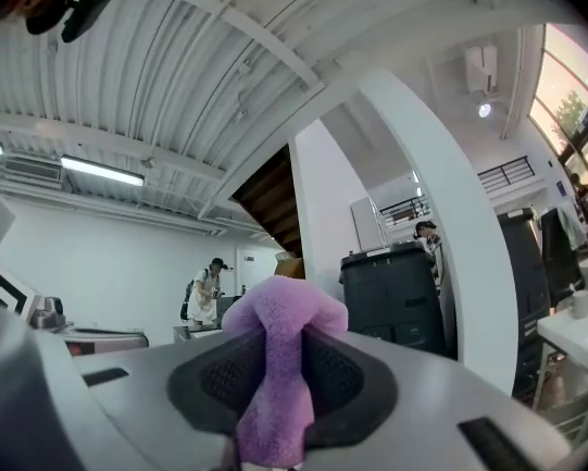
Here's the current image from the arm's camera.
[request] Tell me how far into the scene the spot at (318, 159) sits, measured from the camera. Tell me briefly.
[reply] The estimated depth of the spot at (318, 159) from the camera is 191.4 cm.
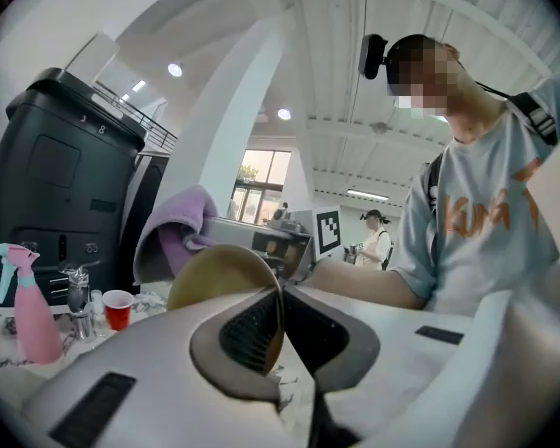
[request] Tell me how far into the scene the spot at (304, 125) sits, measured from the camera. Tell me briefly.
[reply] The estimated depth of the spot at (304, 125) from the camera is 202.1 cm.
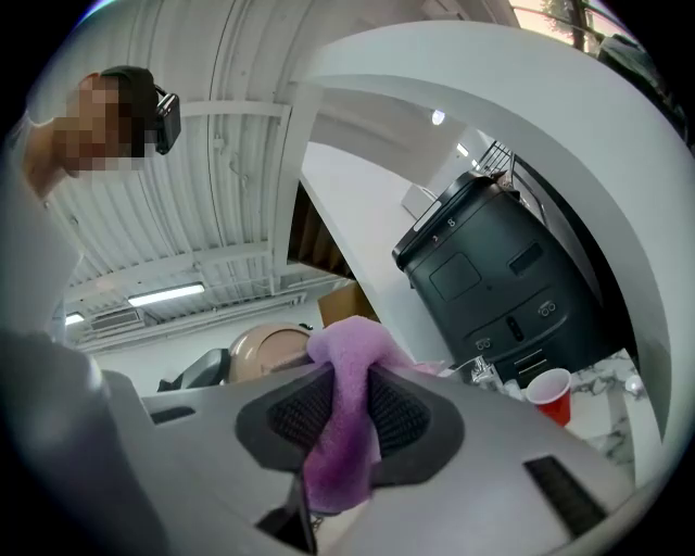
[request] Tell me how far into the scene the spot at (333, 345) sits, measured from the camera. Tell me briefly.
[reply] The estimated depth of the spot at (333, 345) from the camera is 10.6 cm.
